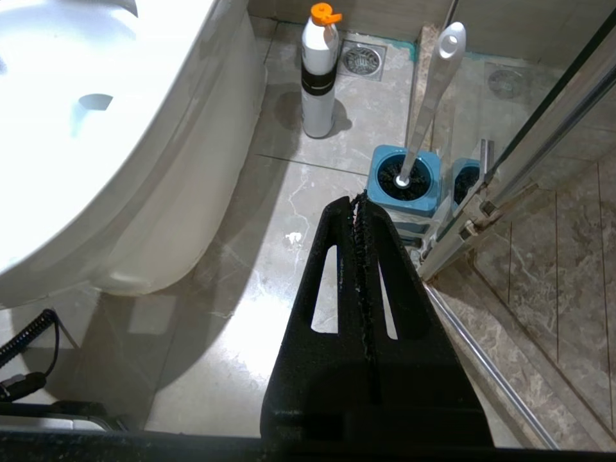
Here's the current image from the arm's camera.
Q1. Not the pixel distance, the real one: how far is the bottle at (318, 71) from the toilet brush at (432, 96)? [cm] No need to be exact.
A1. Looks like 29 centimetres.

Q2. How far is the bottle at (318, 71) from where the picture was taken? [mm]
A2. Maybe 655 millimetres.

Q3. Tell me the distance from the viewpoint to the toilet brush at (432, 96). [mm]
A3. Around 415 millimetres.

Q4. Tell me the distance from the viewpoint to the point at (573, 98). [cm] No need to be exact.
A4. 27 centimetres from the camera.

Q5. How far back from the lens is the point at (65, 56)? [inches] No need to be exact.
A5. Its depth is about 22 inches.

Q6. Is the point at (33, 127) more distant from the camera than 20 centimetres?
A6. yes

